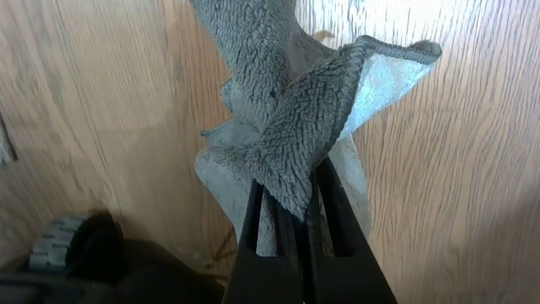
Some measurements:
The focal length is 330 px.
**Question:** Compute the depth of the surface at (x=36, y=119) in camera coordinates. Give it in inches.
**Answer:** About 18.8 inches

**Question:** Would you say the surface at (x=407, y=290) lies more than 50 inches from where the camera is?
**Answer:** No

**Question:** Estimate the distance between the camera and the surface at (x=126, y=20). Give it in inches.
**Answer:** About 16.4 inches

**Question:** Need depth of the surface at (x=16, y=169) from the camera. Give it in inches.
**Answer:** About 20.2 inches

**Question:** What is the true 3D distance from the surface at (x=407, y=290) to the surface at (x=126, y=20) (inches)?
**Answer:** About 23.2 inches

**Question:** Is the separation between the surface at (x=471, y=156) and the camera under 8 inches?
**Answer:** No

